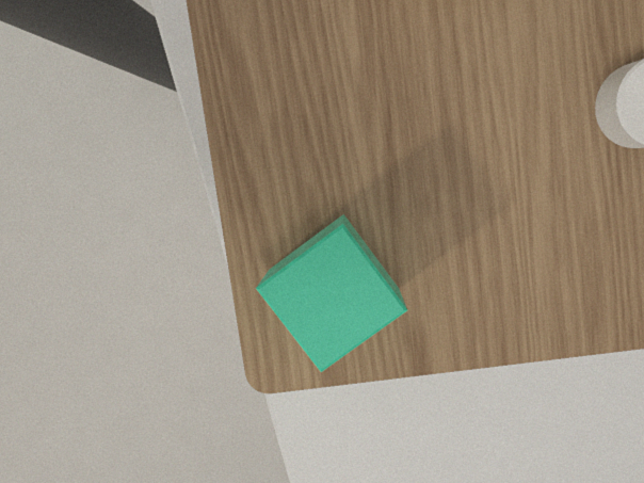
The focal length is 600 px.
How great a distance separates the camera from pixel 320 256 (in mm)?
286

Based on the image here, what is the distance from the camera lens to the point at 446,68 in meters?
0.323

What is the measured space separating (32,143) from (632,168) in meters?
1.217

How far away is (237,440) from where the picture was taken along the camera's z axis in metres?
1.324

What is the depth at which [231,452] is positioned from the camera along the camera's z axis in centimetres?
132.8

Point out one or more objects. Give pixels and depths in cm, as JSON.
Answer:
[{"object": "block", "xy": [332, 293], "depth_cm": 28.8}]

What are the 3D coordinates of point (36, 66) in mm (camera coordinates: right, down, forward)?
(-577, -354, 1234)

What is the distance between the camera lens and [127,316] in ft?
4.252

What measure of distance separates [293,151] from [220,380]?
105.6 cm

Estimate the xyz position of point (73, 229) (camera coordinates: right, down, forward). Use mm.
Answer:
(-523, -25, 1276)

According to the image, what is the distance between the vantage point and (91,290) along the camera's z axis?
1.292m

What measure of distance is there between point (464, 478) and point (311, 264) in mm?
172

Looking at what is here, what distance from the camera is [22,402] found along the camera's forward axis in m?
1.332

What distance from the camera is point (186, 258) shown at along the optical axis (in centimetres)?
127.4
